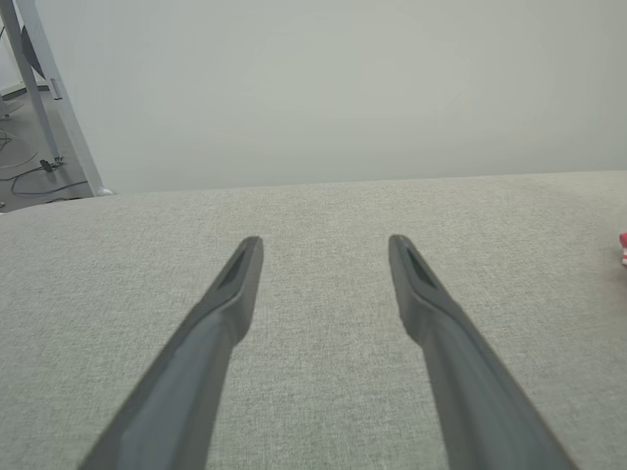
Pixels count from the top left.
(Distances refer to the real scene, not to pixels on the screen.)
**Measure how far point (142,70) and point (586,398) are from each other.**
It's about 669 mm.

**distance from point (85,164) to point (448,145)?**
Around 719 mm.

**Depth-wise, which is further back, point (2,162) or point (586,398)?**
Point (2,162).

